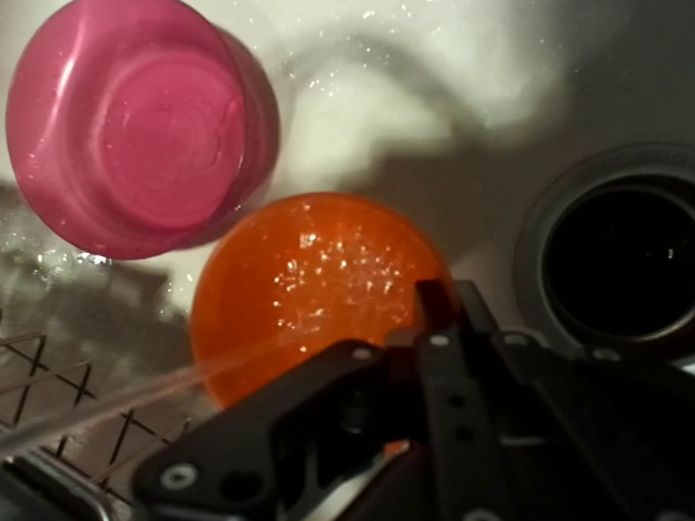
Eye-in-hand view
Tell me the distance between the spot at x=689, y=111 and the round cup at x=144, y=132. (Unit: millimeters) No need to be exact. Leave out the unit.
261
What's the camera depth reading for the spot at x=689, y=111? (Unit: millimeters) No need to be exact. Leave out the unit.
240
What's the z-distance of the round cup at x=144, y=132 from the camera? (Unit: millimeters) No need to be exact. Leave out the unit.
291
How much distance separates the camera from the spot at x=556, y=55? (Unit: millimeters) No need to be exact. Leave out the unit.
250
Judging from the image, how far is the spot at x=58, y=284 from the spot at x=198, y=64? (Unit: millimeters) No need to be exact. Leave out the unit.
145
